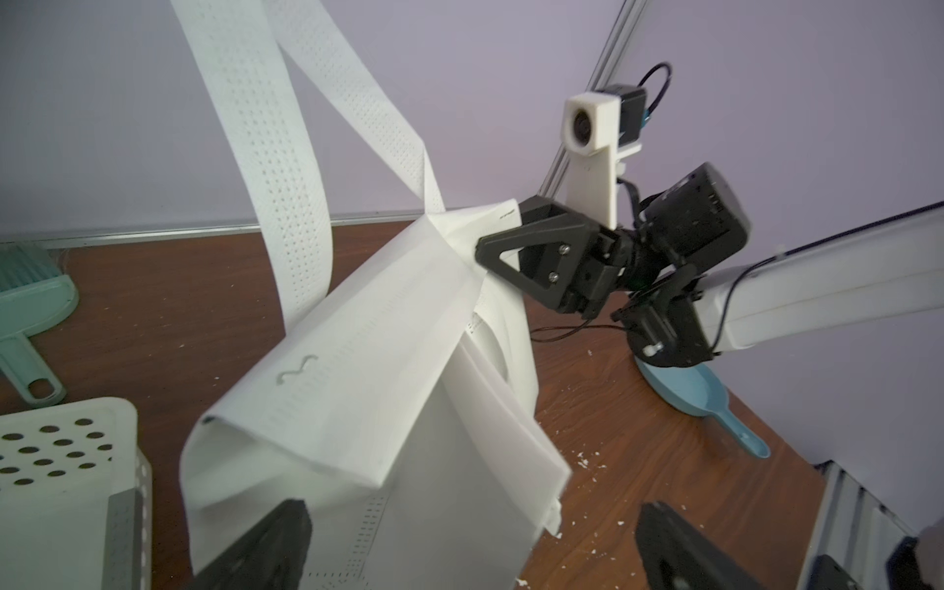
Lining the jaws up with the white strip at (231, 40) requires a translation of 2.7 inches to the left and 4.4 inches up.
The TCP reaches the white perforated basket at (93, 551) after a tool-frame translation of 10.3 inches to the left, 5.8 inches down and 2.8 inches forward.
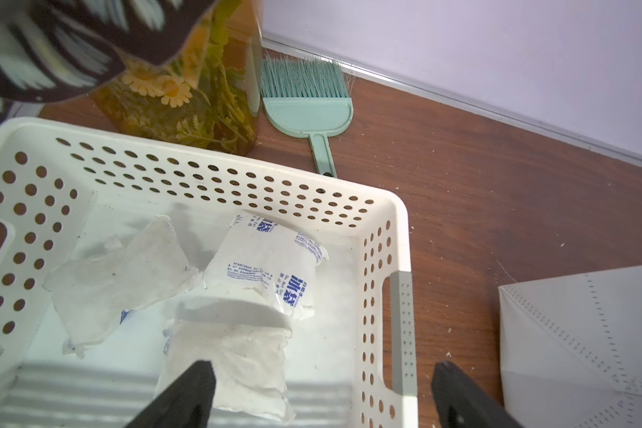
Lining the jaws up with the white basket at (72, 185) requires a translation of 8.7 inches to the left and 0.8 inches up.
